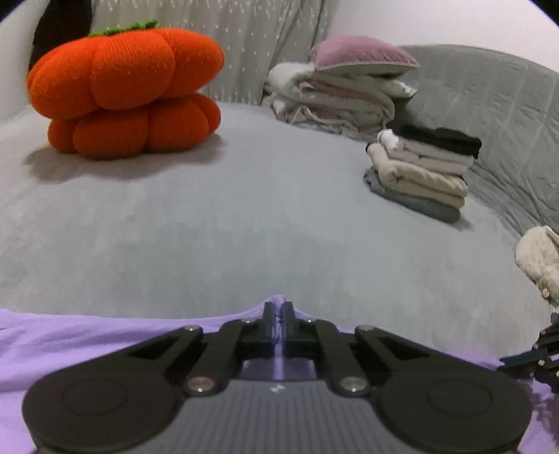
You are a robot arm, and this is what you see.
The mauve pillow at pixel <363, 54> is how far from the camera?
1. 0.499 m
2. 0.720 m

2.

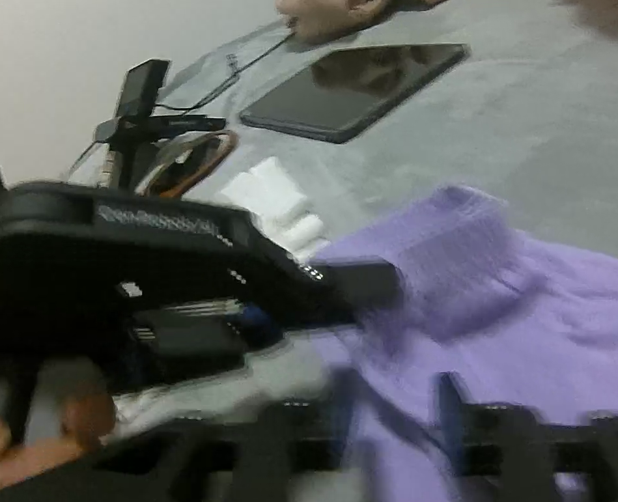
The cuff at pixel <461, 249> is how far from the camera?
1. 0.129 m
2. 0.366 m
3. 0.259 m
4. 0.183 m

4.

